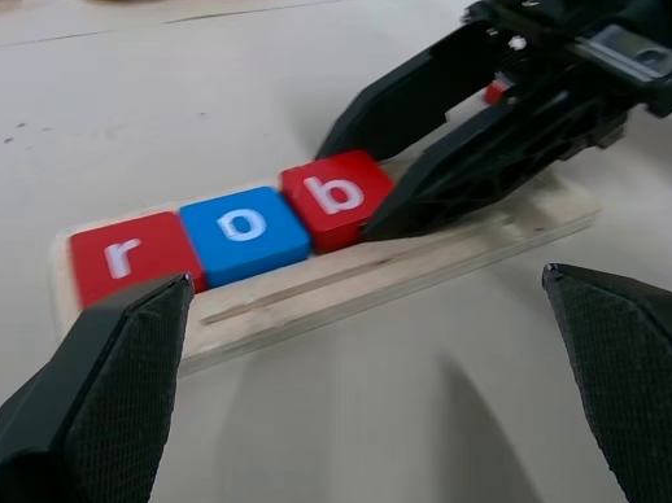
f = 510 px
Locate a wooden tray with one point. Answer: (456, 243)
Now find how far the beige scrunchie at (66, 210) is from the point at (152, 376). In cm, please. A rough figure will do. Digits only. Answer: not in view
